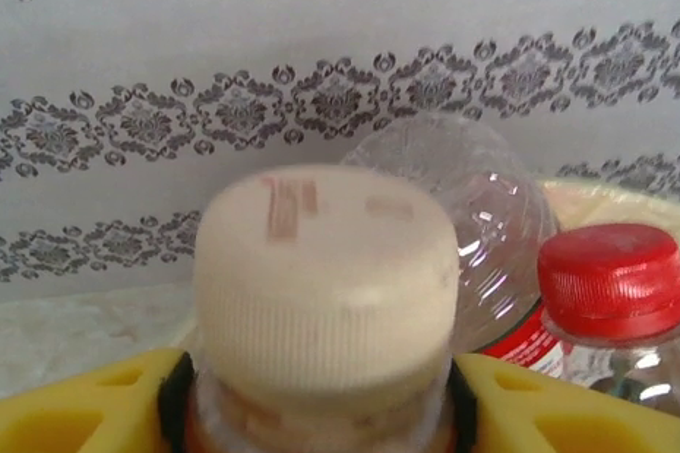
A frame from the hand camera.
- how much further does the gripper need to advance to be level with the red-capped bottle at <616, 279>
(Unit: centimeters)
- 2.7 centimeters
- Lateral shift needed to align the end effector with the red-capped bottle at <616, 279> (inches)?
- 2.4 inches right
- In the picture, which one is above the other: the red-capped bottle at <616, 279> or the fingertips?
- The red-capped bottle at <616, 279>
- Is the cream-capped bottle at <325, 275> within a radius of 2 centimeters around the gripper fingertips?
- No
